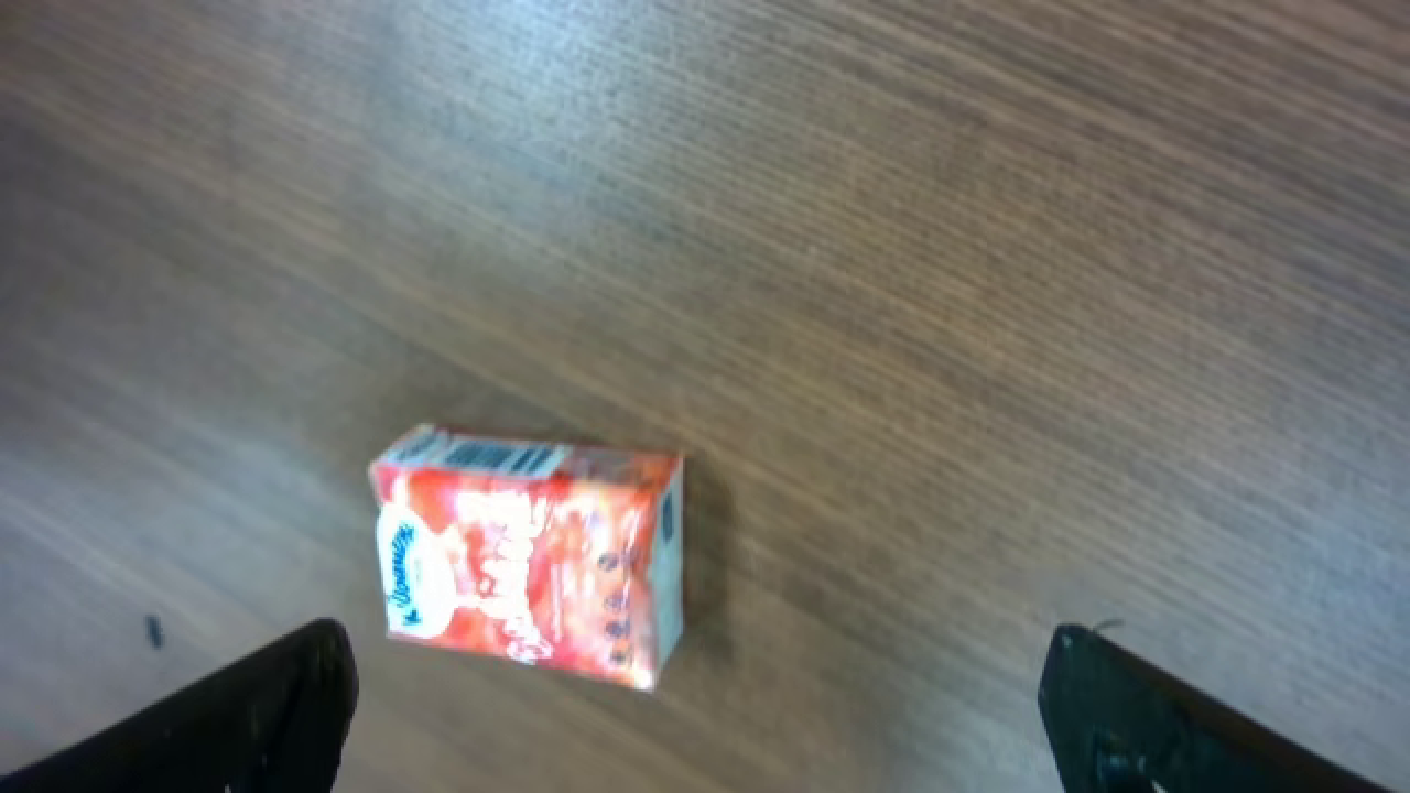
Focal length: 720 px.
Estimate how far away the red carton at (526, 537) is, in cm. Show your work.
Actual size ≈ 5.3 cm
Edge pixels: (513, 660), (538, 441)
Apparent size = √((538 - 513)² + (660 - 441)²) = 220 px
Depth = focal length × actual size / apparent size = 720 × 5.3 / 220 = 17.3 cm
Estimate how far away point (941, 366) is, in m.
0.16
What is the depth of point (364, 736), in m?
0.24
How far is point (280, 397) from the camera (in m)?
0.21
